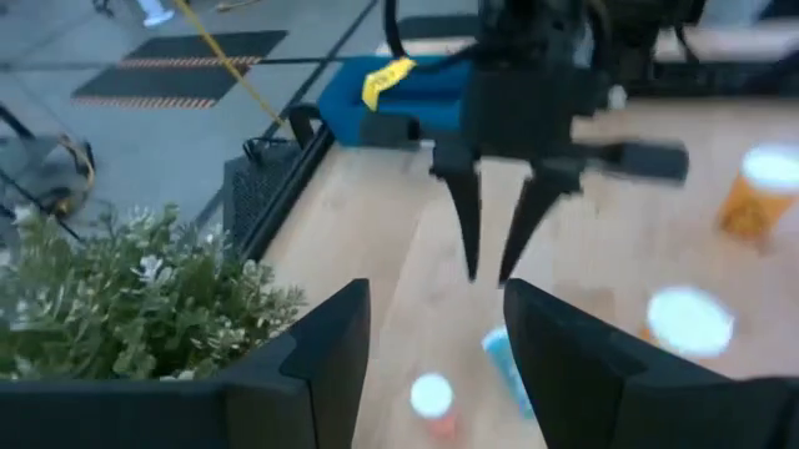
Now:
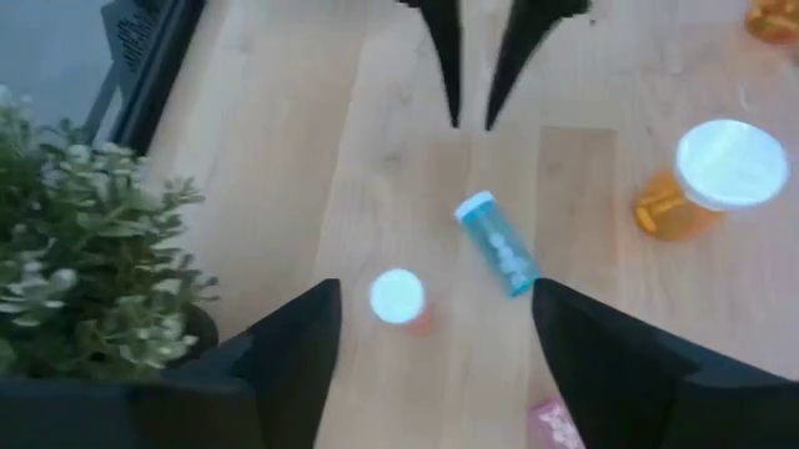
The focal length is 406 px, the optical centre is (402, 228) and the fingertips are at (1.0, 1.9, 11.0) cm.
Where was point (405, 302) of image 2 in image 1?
[437, 399]
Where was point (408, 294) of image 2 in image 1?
[440, 393]
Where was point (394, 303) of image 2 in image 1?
[429, 399]
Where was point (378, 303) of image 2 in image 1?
[417, 397]
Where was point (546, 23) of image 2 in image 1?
[550, 199]
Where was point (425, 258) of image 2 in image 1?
[456, 374]
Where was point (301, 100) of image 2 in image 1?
[373, 246]
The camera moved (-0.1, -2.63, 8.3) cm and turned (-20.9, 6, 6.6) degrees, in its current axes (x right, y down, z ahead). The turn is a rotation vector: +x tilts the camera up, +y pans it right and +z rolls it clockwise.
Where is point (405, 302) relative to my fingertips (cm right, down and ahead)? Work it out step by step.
Same point in image 1: (437, 399)
Lens distortion: small
Without the rotation = (437, 399) rotated by (20.9, -6, -6.6) degrees = (403, 239)
Shift in y = 239 − 302 = -63 px
Pixels from centre = 239 − 228 = 11 px
Depth = (focal length × move down − pixels from centre × move ahead) ÷ shift = (406 × (-2.63) − 11 × 8.3) ÷ (-63) = (-1067.78 − 91.3) ÷ (-63) = -1159.08 ÷ (-63) = 18.4 cm
Right of the camera = (x − centre x) × depth ÷ focal length = (405 − 402) × 18.4 ÷ 406 = 0.1 cm
Down from the camera = (y − centre y) × depth ÷ focal length = (302 − 228) × 18.4 ÷ 406 = 3.4 cm
From the fingertips = (right, down, depth) − fingertips = (0.1, 3.4, 18.4) − (1.0, 1.9, 11.0) = (-0.9, 1.5, 7.4) cm
Is that point where the fingertips would close? no
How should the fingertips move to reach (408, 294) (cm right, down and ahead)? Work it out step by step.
Same point in image 1: (440, 393)
Lens distortion: small
Without the rotation = (440, 393) rotated by (20.9, -6, -6.6) degrees = (405, 234)
Shift in y = 234 − 294 = -60 px
Pixels from centre = 234 − 228 = 6 px
Depth = (focal length × move down − pixels from centre × move ahead) ÷ shift = (406 × (-2.63) − 6 × 8.3) ÷ (-60) = (-1067.78 − 49.8) ÷ (-60) = -1117.58 ÷ (-60) = 18.6 cm
Right of the camera = (x − centre x) × depth ÷ focal length = (408 − 402) × 18.6 ÷ 406 = 0.3 cm
Down from the camera = (y − centre y) × depth ÷ focal length = (294 − 228) × 18.6 ÷ 406 = 3.0 cm
From the fingertips = (right, down, depth) − fingertips = (0.3, 3.0, 18.6) − (1.0, 1.9, 11.0) = (-0.7, 1.1, 7.6) cm
Is that point where the fingertips would close? no
